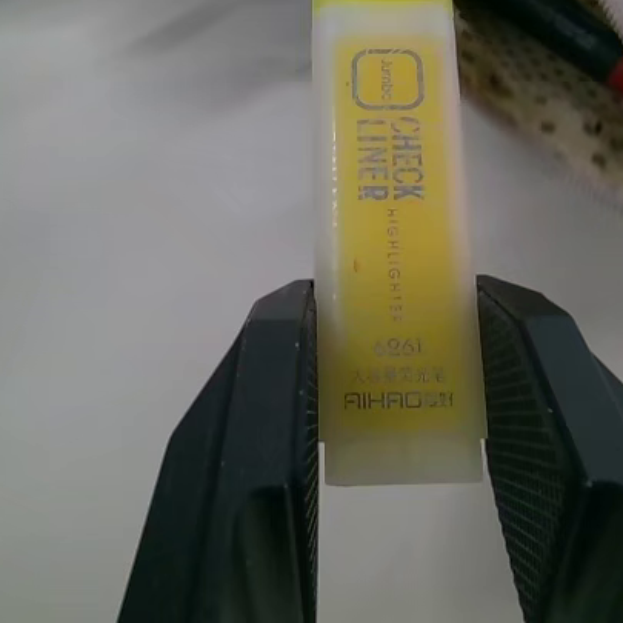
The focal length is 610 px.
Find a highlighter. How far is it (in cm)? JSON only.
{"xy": [400, 393], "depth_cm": 8.6}
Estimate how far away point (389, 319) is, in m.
0.088
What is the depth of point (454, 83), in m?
0.100
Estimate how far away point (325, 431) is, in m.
0.086
